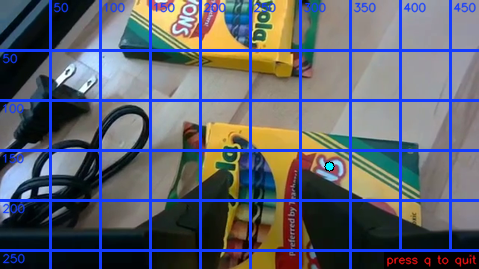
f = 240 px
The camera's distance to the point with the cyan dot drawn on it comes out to 0.108 metres.
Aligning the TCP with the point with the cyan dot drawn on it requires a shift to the right.
